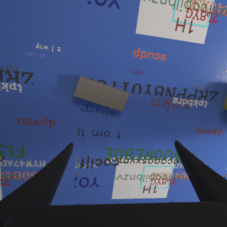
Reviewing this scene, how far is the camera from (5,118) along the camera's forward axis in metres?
0.367

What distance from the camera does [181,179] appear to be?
0.472 m

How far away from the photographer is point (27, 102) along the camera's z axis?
36.1cm

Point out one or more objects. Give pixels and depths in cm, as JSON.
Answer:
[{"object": "block", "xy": [101, 93], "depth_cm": 35.1}]

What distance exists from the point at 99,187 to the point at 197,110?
0.280m

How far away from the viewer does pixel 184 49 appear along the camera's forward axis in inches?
14.04

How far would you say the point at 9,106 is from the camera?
14.17 inches

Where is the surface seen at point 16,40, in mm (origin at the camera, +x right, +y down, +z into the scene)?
(-160, -121, 321)

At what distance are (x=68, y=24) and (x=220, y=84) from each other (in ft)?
1.062

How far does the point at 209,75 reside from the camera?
1.253ft

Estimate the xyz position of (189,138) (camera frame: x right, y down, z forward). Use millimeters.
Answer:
(175, 57, 432)

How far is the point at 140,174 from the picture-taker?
451 mm

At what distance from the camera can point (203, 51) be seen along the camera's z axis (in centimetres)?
36.2

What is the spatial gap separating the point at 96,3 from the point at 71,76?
0.132 metres
